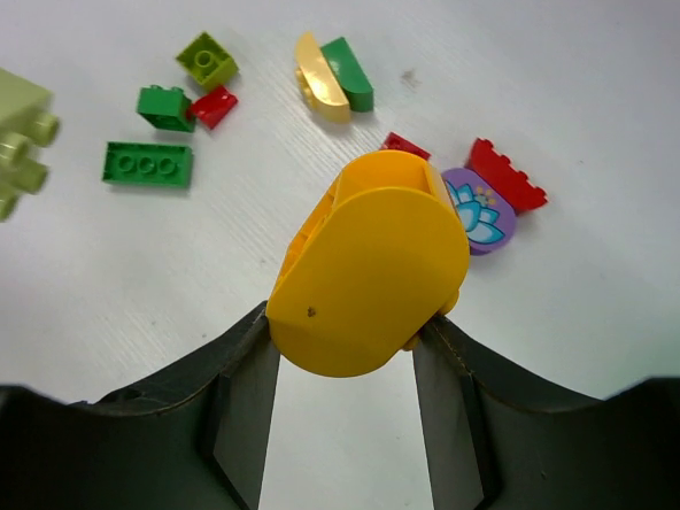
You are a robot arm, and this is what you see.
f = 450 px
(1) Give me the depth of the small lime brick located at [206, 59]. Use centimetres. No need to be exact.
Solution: 34
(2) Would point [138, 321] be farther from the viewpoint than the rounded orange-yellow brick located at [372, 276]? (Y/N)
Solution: Y
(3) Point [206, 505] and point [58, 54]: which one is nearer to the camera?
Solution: point [206, 505]
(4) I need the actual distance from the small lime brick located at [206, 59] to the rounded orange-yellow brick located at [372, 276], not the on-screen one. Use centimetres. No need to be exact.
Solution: 29
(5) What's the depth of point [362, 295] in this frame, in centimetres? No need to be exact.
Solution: 12
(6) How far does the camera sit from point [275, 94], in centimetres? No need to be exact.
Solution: 35
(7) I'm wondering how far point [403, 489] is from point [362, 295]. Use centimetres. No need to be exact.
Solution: 24
